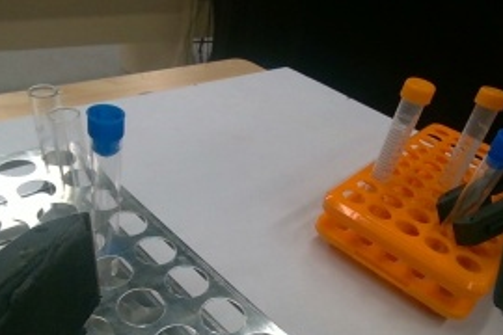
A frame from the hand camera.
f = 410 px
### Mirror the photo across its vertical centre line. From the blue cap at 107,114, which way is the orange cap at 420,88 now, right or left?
Left

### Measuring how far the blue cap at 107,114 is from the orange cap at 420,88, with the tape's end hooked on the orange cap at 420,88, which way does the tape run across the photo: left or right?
Left

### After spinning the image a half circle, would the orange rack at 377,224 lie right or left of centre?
Left

